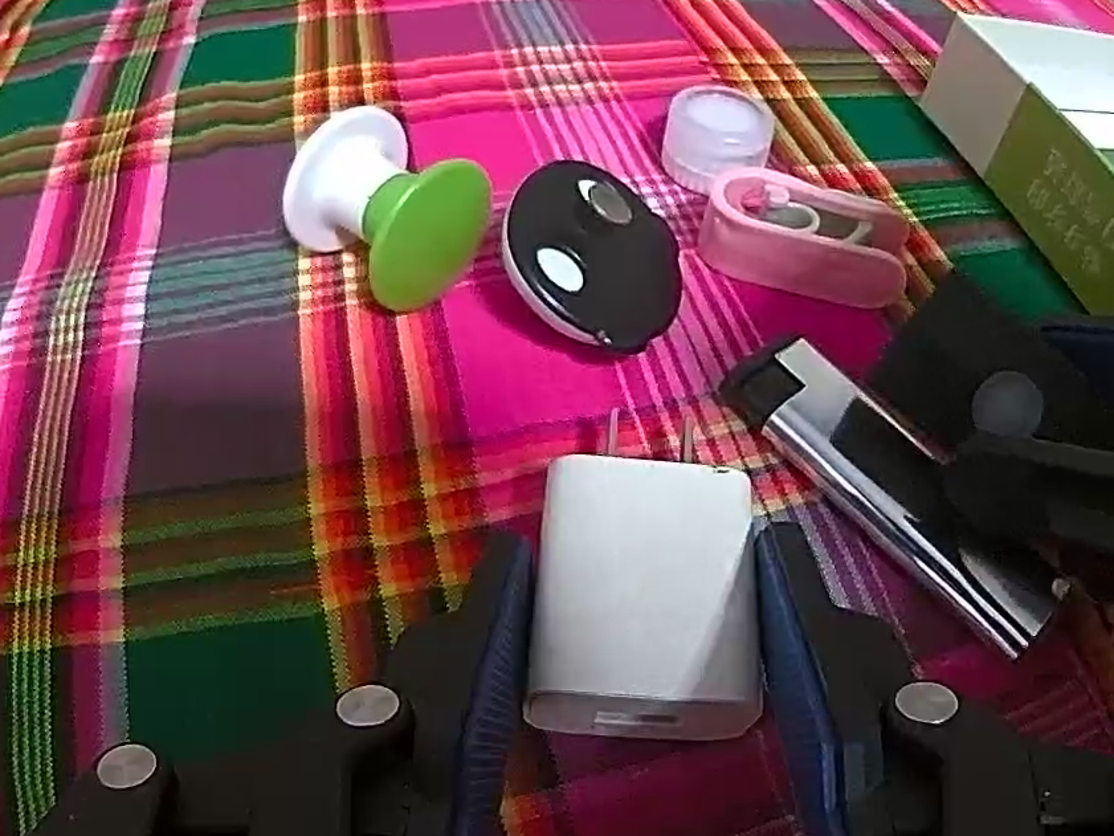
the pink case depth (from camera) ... 0.177 m.
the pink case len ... 0.044 m.
